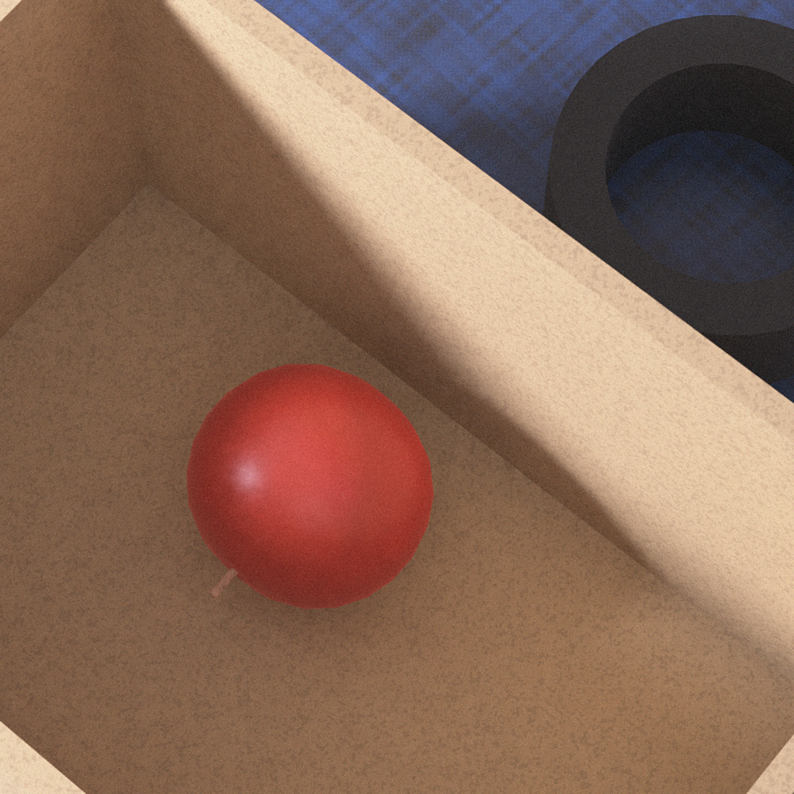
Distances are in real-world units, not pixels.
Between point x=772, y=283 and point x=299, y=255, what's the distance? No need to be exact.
15 cm.
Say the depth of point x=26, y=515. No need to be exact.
88 cm.
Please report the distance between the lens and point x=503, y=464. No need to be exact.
89 cm.
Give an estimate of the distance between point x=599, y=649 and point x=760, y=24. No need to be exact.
21 cm.
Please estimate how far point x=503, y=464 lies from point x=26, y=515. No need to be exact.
15 cm.
